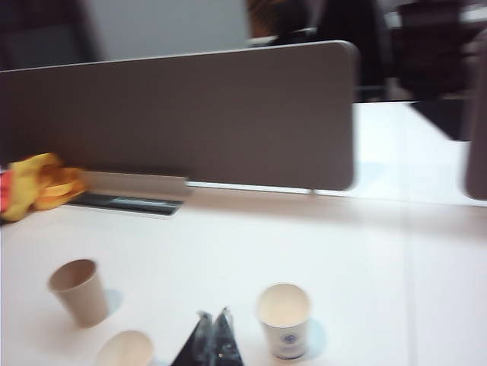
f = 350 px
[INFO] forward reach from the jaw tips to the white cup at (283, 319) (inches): 10.2
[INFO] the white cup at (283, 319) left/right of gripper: right
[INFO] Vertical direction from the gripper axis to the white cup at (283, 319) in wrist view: down
